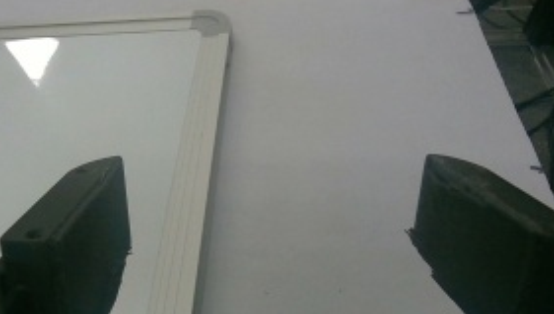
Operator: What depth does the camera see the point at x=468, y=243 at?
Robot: approx. 8.9 centimeters
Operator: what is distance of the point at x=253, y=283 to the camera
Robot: approx. 15.4 centimeters
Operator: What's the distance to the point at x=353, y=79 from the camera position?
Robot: approx. 22.6 centimeters
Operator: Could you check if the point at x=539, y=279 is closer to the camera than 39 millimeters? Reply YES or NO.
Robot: NO
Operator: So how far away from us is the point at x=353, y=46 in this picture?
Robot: approx. 24.4 centimeters
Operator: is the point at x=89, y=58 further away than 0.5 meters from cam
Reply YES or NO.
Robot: NO
